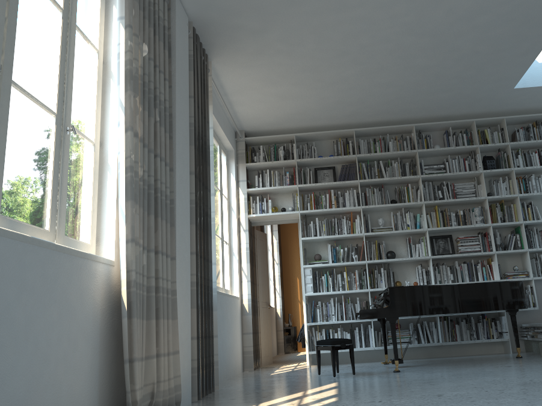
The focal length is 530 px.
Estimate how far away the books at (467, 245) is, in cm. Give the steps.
Edge pixels: (457, 245), (480, 244)
Actual span ≈ 31.0 cm
Span in the image = √((480 − 457)² + (245 − 244)²) = 23 px
Distance from the camera = focal length × actual span ÷ span in the image = 530 × 31.0 ÷ 23 = 714.3 cm
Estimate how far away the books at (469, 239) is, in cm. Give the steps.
Edge pixels: (456, 239), (478, 238)
Actual span ≈ 31.0 cm
Span in the image = √((478 − 456)² + (239 − 238)²) = 22 px
Distance from the camera = focal length × actual span ÷ span in the image = 530 × 31.0 ÷ 22 = 746.8 cm
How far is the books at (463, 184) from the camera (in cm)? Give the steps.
Edge pixels: (454, 184), (474, 183)
Actual span ≈ 27.3 cm
Span in the image = √((474 − 454)² + (184 − 183)²) = 20 px
Distance from the camera = focal length × actual span ÷ span in the image = 530 × 27.3 ÷ 20 = 723.5 cm
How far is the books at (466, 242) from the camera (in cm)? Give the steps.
Edge pixels: (456, 242), (479, 242)
Actual span ≈ 30.0 cm
Span in the image = 479 − 456 = 23 px
Distance from the camera = focal length × actual span ÷ span in the image = 530 × 30.0 ÷ 23 = 691.3 cm
